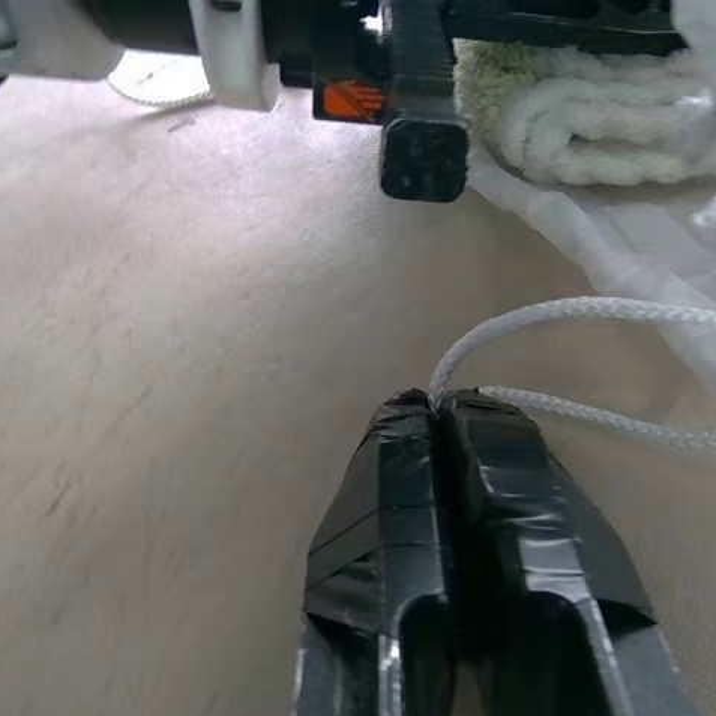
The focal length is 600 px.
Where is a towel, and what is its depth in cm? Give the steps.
Position in the image: (593, 113)
Opposite edges: (596, 184), (601, 55)
Apparent size = √((601 − 596)² + (184 − 55)²) = 129 px
Physical size ≈ 2.4 cm
Distance from the camera = focal length × physical size / apparent size = 600 × 2.4 / 129 = 11.2 cm
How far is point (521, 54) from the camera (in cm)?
12.1
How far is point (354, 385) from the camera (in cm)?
11.5
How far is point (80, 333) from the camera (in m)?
0.129
